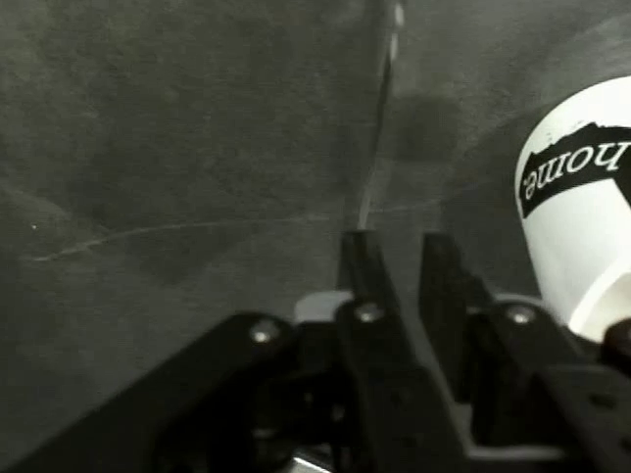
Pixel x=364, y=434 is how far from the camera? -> It's roughly 9.2 cm from the lens.
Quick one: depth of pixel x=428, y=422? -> It's 9.3 cm away.
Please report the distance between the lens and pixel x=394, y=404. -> It's roughly 9.6 cm from the lens.
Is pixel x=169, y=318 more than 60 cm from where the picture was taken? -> No.
